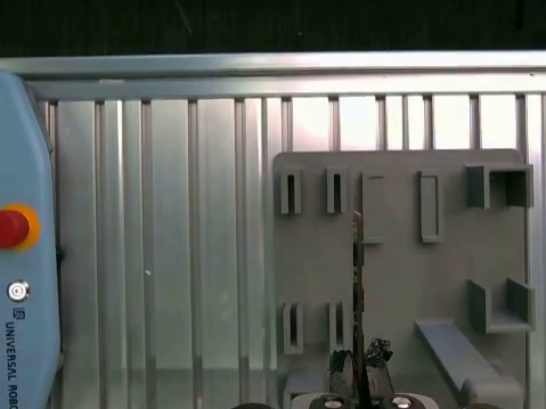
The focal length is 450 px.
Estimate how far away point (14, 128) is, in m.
0.34
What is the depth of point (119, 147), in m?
0.38
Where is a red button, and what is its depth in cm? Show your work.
Position in the image: (6, 227)
Edges: (5, 210), (5, 248)
Size in pixels = 248 - 210 = 38 px
Real size ~ 2.9 cm
Distance = focal length * real size / size in pixels = 450 * 2.9 / 38 = 34.3 cm
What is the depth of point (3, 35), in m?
1.15
